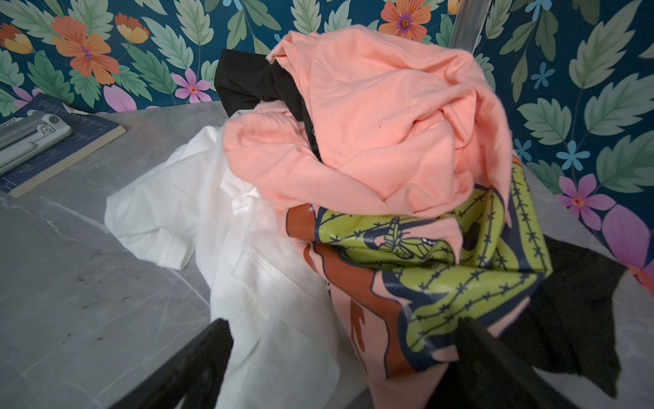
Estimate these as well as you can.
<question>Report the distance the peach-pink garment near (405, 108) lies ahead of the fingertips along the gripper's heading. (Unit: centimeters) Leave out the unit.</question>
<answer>10</answer>
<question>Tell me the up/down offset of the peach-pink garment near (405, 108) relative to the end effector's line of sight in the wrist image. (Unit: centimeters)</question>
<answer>up by 7</answer>
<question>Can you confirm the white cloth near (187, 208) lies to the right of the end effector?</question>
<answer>No.</answer>
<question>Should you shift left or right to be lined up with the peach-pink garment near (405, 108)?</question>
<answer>right</answer>
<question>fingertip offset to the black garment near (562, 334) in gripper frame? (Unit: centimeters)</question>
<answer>right by 12, down by 4, forward by 2</answer>
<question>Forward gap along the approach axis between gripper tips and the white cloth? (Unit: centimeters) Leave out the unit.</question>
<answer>10</answer>
